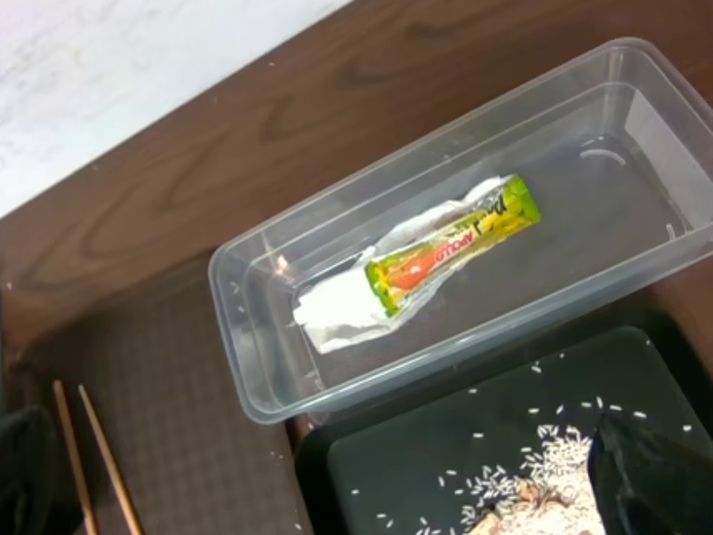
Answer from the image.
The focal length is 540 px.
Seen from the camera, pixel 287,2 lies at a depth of 52.0 cm.
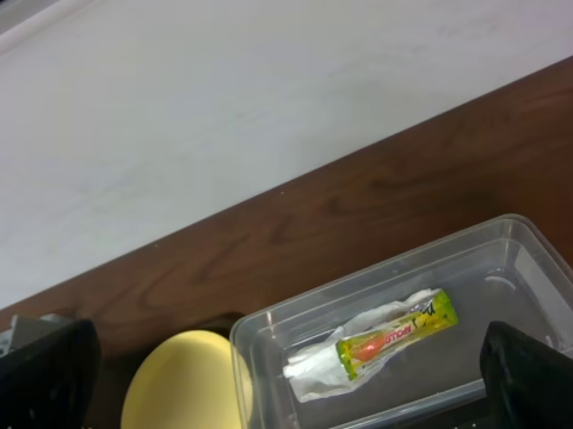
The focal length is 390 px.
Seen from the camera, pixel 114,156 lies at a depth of 52.8 cm.
